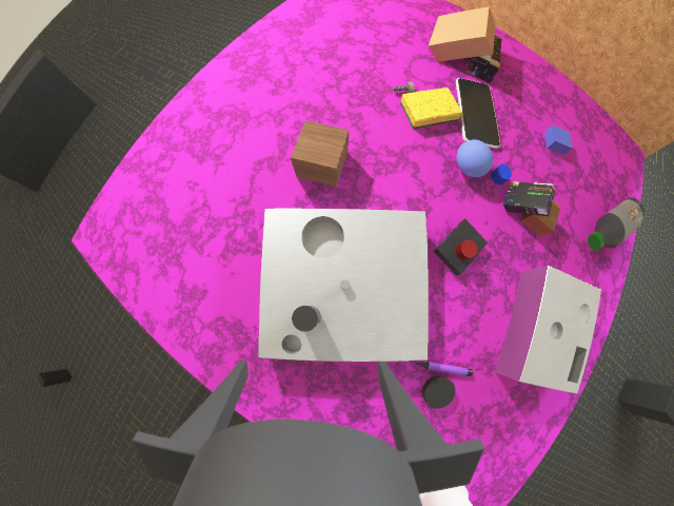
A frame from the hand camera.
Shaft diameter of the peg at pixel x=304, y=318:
26 mm
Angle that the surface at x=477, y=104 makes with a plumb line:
90 deg
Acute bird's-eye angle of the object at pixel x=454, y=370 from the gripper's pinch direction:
15 deg
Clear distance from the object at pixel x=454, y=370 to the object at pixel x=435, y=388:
6 mm
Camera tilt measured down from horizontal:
80 deg
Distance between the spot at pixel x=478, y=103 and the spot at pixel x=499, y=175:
149 mm
